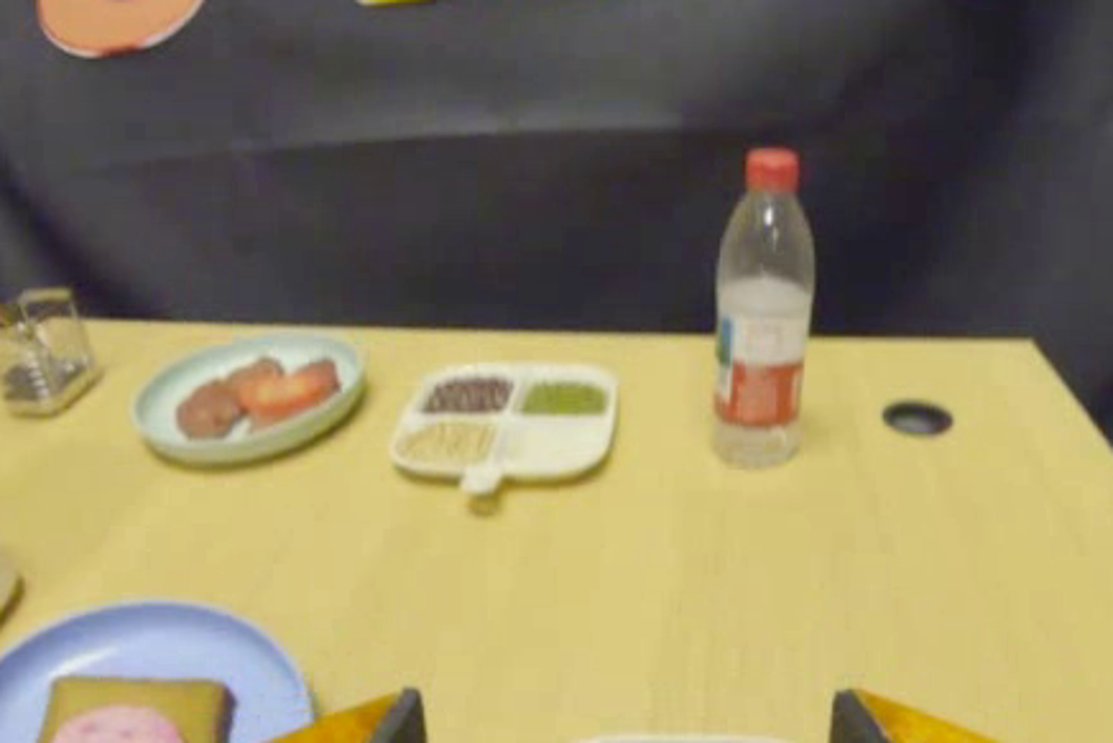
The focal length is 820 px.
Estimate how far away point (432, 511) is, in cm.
49.9
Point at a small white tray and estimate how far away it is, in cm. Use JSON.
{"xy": [545, 448], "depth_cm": 55.5}
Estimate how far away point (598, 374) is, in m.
0.65
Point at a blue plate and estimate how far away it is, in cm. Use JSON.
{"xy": [159, 639], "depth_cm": 35.3}
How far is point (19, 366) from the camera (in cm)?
57.5
